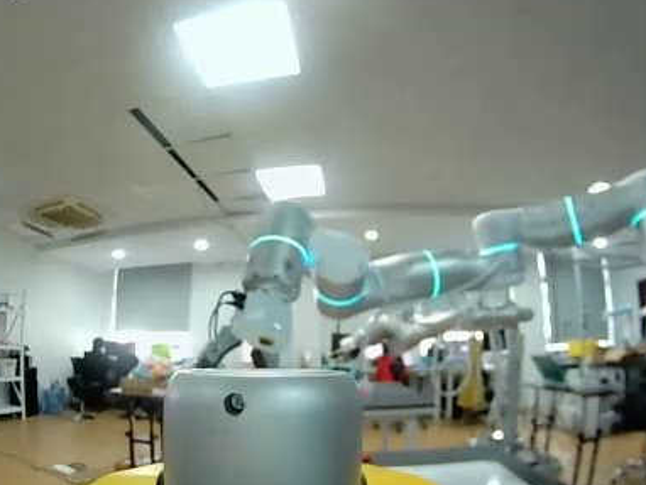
how far away is the point at x=180, y=125 from the point at x=10, y=298
Give it in m. Leave out the unit.
3.66

Is the point at x=10, y=298 nearer the camera than the point at x=552, y=448, or is it the reverse?
point at x=552, y=448

Please report the distance between the lens and the point at x=361, y=222. Give it in m. Leave out the unit.
4.36

I'm wondering how far the point at x=366, y=168 is from the point at x=208, y=117. Give it in m. Leave out the unit.
1.52

Please compute the straight-line distance between the point at x=552, y=448 and the point at x=14, y=294. Give it in m. Leave out the unit.
6.58

From the camera, how far is the point at x=366, y=168? Give it in m. Leave out the unit.
3.34

the depth at the point at x=180, y=125? Give it in m. Leave out the unit.
2.46

